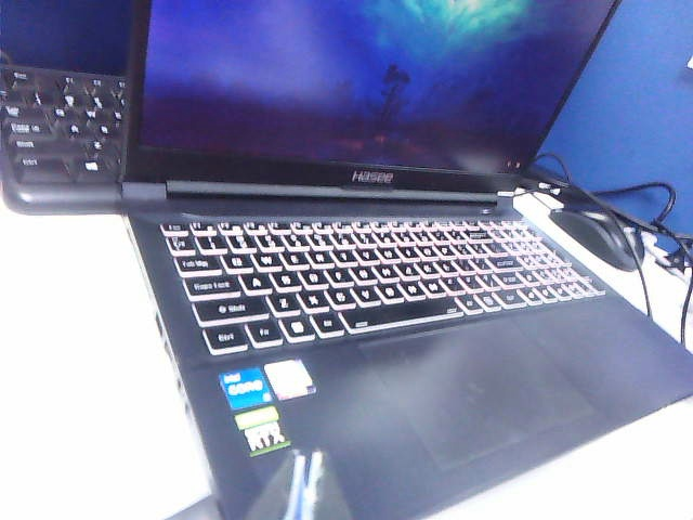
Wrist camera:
<question>In the wrist camera image, what side-to-side and up-down translation aligns the tool tip with the separate black keyboard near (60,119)?
a) 19.3 centimetres to the right / 0.1 centimetres up
b) 19.3 centimetres to the left / 0.1 centimetres up</question>
<answer>b</answer>
<question>Along the approach direction, how far is the separate black keyboard past the fingertips?
a) 27.2 centimetres
b) 14.0 centimetres</question>
<answer>a</answer>
<question>How far are the fingers' ends from the stickers?
a) 4.1 centimetres
b) 22.1 centimetres
c) 7.2 centimetres
d) 12.6 centimetres</question>
<answer>d</answer>
